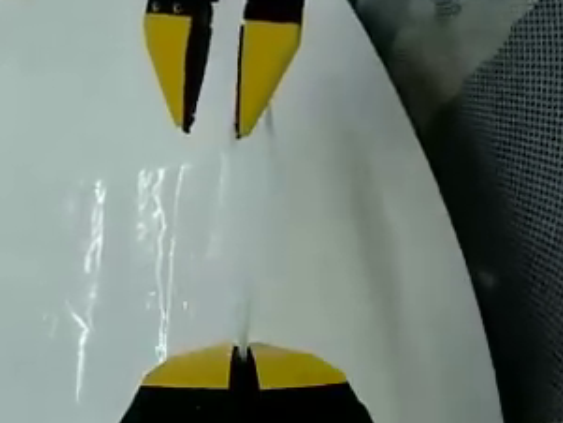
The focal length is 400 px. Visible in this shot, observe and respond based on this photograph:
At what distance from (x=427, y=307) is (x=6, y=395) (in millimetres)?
299

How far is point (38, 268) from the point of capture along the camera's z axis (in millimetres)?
269

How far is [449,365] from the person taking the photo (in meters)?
0.187

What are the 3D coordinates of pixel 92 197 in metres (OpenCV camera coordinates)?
(-0.147, -0.008, 0.286)

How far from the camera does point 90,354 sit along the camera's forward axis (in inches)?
9.08

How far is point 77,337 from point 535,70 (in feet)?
1.094

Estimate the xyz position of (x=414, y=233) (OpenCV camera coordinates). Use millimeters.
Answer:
(77, 14, 221)

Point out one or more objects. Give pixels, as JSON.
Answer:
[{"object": "clear plastic zip bag", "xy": [189, 253]}]

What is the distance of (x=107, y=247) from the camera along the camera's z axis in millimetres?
263

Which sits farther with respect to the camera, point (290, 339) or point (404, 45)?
point (404, 45)

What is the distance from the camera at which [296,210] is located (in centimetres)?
24.4

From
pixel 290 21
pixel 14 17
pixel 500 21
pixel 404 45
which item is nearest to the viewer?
pixel 290 21

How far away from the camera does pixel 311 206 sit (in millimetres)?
242

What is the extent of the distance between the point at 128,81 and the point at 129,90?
0.015 m

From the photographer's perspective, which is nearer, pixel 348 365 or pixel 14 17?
pixel 348 365

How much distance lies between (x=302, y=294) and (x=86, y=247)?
0.161 meters

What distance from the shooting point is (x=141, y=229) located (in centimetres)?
26.3

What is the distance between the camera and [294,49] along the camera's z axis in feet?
0.506
